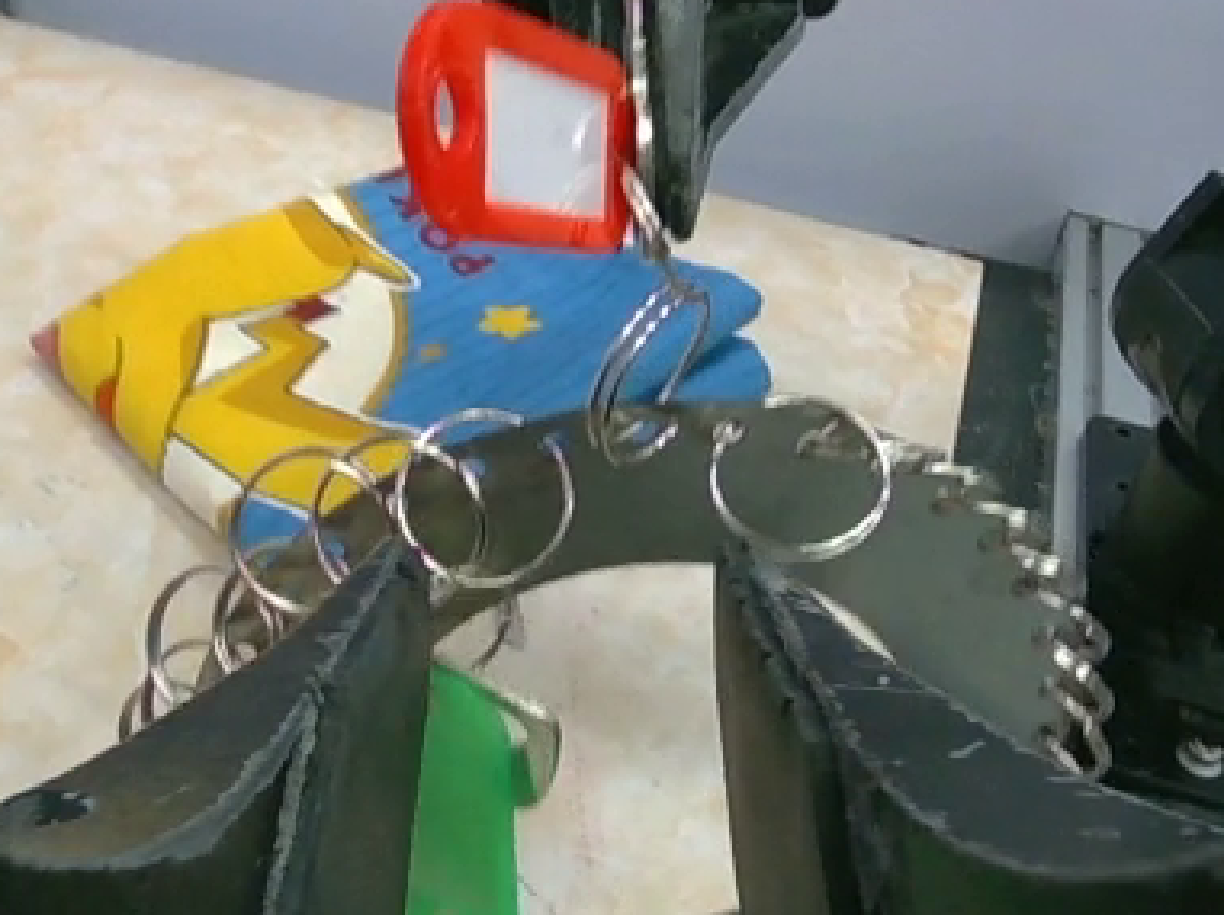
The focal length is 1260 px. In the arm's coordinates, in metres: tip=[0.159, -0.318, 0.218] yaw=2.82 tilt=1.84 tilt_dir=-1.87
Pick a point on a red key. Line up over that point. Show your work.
Red key: pixel (525, 165)
Where the gripper would land: (573, 571)
Offset right in the picture ≈ -0.009 m
Offset up in the picture ≈ -0.003 m
Picture right, in the arm's axes = (cos(yaw), sin(yaw)) = (cos(2.82), sin(2.82)) = (-0.949, 0.316)
Picture up, in the arm's axes = (-sin(yaw), cos(yaw)) = (-0.316, -0.949)
Move = offset right · picture right + offset up · picture up = -0.009 · (-0.949, 0.316) + (-0.003) · (-0.316, -0.949) = (0.009, 0.000) m
New position = tip + move = (0.159, -0.318) + (0.009, 0.000) = (0.168, -0.318) m
Distance to move = √(0.009² + 0.000²) = 0.009 m
Lined up to begin with (within 0.02 m)? 0.009 < 0.02, so yes
